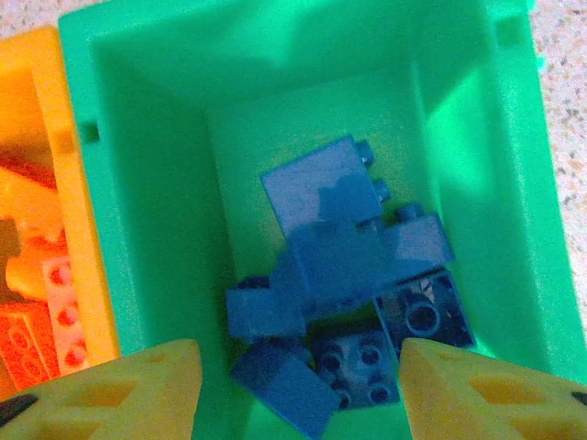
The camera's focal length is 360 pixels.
distance between the green bin at (147, 183) and the surface at (11, 226): 13.3 cm
depth separation the green bin at (147, 183) to the surface at (339, 398): 3.2 cm
depth to the surface at (442, 377): 6.9 cm
